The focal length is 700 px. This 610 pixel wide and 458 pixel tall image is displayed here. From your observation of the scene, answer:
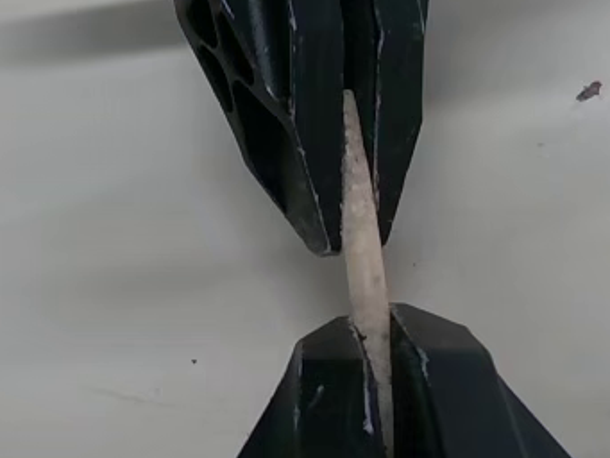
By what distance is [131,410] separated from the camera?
117 mm

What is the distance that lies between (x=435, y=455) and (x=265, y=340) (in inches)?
2.41

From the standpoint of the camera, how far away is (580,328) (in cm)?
12.7

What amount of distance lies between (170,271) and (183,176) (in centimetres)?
2.1

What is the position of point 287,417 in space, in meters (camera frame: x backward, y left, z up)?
(-0.071, 0.002, -0.019)

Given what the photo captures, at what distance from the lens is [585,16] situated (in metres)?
0.166

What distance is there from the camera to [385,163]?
10.3cm

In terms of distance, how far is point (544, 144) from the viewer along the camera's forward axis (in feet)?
0.485

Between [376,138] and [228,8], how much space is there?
0.027 meters

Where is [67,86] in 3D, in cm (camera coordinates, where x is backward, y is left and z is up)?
(-15.1, 5.1, 3.0)

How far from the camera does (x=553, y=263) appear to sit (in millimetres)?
134

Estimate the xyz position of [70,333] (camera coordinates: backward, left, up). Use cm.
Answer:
(-12.4, 4.2, -1.9)

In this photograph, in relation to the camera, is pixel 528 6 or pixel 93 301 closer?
pixel 93 301

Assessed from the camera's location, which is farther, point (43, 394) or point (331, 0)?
point (43, 394)

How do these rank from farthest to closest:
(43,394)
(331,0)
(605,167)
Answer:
1. (605,167)
2. (43,394)
3. (331,0)

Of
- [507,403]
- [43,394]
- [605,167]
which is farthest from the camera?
[605,167]

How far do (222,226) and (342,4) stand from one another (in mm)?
49

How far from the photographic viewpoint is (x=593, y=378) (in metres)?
0.122

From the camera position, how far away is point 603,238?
5.40 inches

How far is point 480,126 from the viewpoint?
150 mm

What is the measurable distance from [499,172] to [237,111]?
6.1cm
